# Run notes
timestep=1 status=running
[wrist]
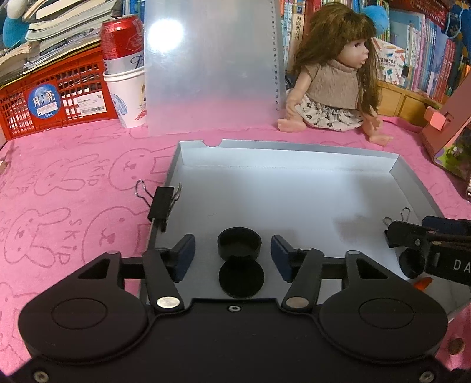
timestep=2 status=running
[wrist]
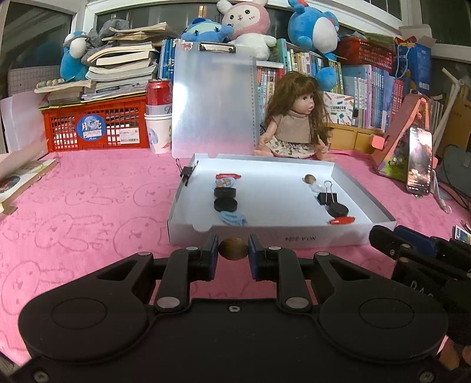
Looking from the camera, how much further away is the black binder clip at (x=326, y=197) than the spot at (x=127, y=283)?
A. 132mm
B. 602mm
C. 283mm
C
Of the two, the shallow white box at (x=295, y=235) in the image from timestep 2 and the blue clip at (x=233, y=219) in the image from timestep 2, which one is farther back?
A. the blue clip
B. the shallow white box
A
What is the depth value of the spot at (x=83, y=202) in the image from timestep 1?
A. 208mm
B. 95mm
A
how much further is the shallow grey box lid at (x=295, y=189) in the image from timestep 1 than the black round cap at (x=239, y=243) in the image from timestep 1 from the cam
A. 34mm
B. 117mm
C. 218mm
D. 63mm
D
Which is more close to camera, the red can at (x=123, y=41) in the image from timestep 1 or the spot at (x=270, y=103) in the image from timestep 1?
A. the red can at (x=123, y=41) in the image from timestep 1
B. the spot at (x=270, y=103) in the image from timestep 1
A
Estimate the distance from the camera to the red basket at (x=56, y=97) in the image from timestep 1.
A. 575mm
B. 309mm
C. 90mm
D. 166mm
B
